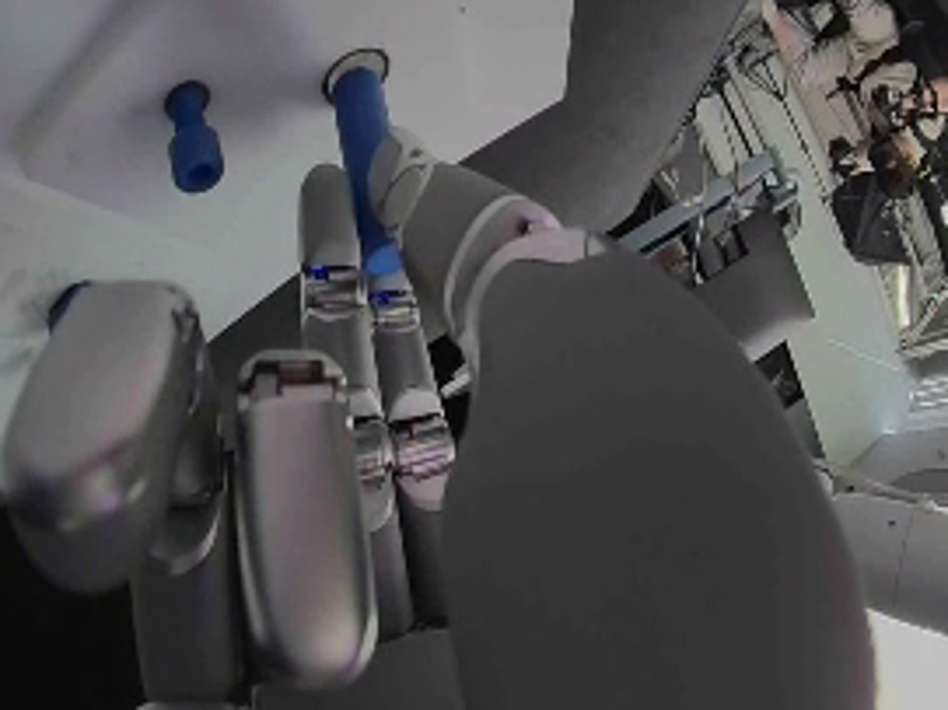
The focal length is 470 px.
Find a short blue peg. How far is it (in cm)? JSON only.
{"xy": [190, 131], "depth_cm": 9.6}
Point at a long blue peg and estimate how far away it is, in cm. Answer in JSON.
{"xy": [362, 138], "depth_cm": 12.6}
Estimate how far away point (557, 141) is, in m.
0.295
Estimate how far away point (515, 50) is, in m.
0.179
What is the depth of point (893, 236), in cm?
223.7
